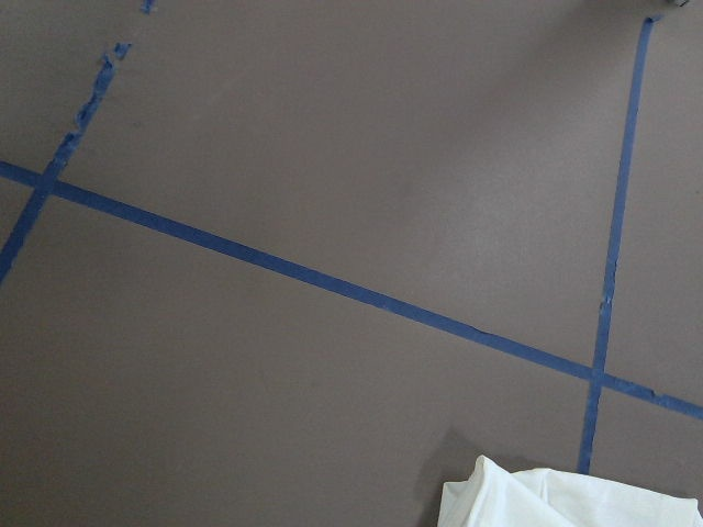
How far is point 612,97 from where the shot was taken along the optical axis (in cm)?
44.3

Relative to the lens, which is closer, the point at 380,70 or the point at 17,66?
the point at 17,66

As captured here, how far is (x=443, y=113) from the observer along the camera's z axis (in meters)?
0.400

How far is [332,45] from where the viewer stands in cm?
39.3

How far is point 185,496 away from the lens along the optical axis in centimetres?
29.6

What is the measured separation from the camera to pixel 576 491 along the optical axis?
34.1 centimetres

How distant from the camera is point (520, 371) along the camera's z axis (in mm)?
356

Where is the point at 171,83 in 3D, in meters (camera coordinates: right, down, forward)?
(-0.126, -0.128, 0.357)

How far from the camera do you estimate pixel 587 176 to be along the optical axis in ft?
1.365

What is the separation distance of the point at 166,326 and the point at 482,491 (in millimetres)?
226

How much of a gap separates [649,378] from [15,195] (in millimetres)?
453

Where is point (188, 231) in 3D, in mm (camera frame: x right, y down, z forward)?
(-107, -23, 333)

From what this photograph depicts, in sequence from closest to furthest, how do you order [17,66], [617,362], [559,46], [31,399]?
[31,399]
[17,66]
[617,362]
[559,46]

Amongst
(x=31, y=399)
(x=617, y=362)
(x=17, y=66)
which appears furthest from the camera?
(x=617, y=362)

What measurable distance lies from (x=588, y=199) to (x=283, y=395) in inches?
11.17

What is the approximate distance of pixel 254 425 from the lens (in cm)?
31.3

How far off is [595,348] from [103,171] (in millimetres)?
363

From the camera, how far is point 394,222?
0.367 m

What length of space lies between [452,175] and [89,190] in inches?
9.93

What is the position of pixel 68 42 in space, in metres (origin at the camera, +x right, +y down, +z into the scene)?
(-0.194, -0.154, 0.348)

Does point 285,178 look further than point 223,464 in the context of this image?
Yes

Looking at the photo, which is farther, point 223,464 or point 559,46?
point 559,46

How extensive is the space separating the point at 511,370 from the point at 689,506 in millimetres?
160
